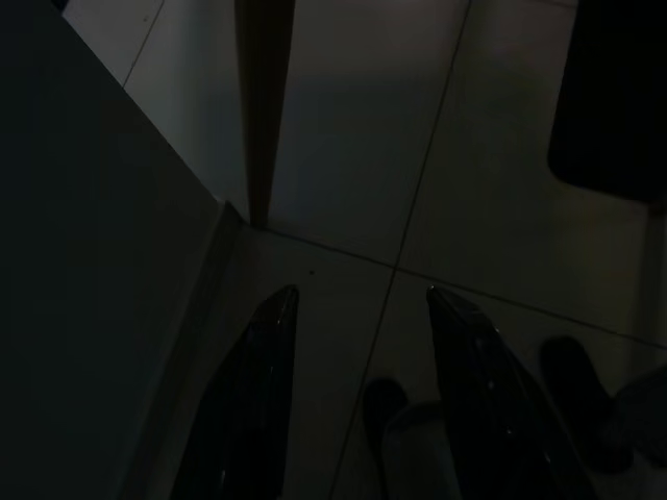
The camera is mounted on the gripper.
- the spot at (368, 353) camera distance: 65.6 cm
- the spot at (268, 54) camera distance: 33.7 cm
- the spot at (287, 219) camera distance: 70.7 cm
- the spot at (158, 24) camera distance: 80.8 cm
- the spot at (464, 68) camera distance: 77.3 cm
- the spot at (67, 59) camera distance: 28.4 cm
